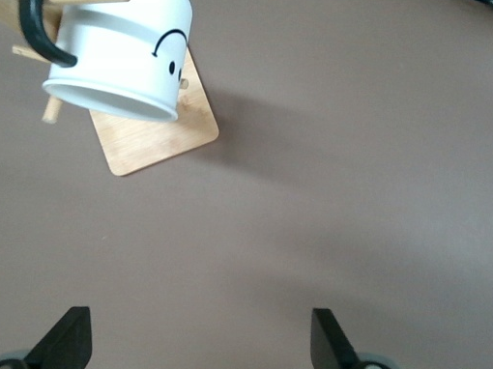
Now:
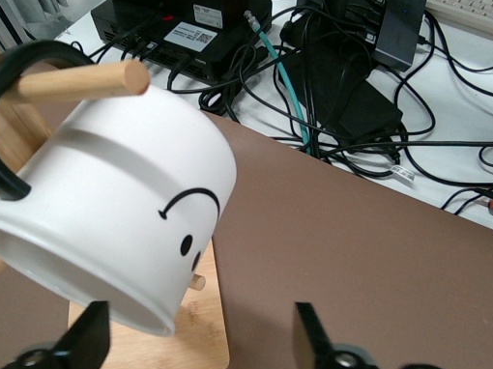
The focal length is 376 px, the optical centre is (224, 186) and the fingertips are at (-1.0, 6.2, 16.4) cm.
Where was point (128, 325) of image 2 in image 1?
[147, 119]
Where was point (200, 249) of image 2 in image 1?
[180, 67]
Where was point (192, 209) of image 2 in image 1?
[170, 45]
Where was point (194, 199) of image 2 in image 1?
[170, 38]
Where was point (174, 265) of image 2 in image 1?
[168, 81]
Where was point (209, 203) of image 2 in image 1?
[179, 37]
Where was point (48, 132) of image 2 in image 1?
[60, 12]
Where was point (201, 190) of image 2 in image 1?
[172, 31]
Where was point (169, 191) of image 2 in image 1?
[154, 39]
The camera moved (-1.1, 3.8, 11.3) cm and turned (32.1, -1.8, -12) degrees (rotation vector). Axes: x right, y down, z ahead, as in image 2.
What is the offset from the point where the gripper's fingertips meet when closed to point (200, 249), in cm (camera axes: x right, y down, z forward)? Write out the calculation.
Same point in image 1: (180, 67)
Lens distortion: small, but there's too little parallax to triangulate reliably
Depth by eye ≈ 16.4 cm
Right of the camera = (x − centre x) × depth ÷ focal length = (200 − 224) × 16.4 ÷ 376 = -1.0 cm
Down from the camera = (y − centre y) × depth ÷ focal length = (249 − 186) × 16.4 ÷ 376 = 2.7 cm
From the fingertips = (right, down, depth) − fingertips = (-1.0, 2.7, 16.4) − (-1.0, 6.2, 16.4) = (0.0, -3.5, 0.0) cm
Would the fingertips close on that exact spot? no
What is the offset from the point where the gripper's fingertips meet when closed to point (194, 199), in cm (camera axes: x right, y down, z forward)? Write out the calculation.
Same point in image 1: (170, 38)
Lens distortion: small
Without the rotation = (170, 38) rotated by (-32.1, 1.8, 12) degrees = (193, 249)
Shift in y = 249 − 199 = 50 px
Pixels from centre = 249 − 186 = 63 px
Depth = (focal length × move down − pixels from centre × move ahead) ÷ shift = (376 × 3.8 − 63 × 11.3) ÷ 50 = (1428.8 − 711.9) ÷ 50 = 716.9 ÷ 50 = 14.3 cm
Right of the camera = (x − centre x) × depth ÷ focal length = (194 − 224) × 14.3 ÷ 376 = -1.1 cm
Down from the camera = (y − centre y) × depth ÷ focal length = (199 − 186) × 14.3 ÷ 376 = 0.5 cm
From the fingertips = (right, down, depth) − fingertips = (-1.1, 0.5, 14.3) − (-1.0, 6.2, 16.4) = (-0.1, -5.7, -2.1) cm
Would the fingertips close on that exact spot? no
